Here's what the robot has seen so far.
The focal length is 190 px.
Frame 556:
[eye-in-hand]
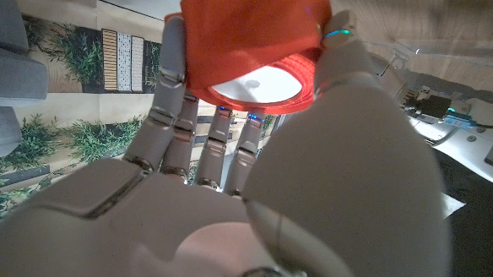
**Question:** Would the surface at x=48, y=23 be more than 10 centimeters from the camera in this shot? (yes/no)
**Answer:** Yes

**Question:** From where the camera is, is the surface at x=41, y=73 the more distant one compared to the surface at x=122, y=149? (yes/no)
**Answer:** No

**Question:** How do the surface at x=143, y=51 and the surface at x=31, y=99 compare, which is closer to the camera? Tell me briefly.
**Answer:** I'd say the surface at x=31, y=99.

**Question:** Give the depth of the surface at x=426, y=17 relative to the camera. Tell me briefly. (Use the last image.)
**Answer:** About 31 centimeters.

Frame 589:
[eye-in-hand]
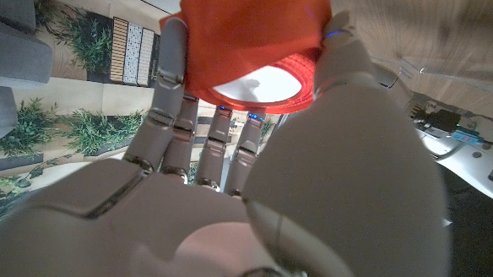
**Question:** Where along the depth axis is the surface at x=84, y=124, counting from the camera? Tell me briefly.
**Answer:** The depth is 41 centimeters.

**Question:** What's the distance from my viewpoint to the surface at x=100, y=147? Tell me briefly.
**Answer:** Somewhere near 46 centimeters.

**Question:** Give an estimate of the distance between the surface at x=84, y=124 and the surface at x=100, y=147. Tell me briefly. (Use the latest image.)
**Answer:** I'd say 7 centimeters.

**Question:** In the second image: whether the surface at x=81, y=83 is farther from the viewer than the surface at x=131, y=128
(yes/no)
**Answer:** No

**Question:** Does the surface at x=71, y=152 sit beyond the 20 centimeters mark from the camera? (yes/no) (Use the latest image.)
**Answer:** Yes

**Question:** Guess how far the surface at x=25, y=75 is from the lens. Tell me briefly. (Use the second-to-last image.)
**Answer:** I'd estimate 32 centimeters.

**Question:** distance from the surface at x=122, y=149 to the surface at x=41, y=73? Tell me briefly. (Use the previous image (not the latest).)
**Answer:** Roughly 24 centimeters in a straight line.

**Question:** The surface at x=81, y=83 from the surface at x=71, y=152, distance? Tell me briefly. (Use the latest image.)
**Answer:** About 16 centimeters.

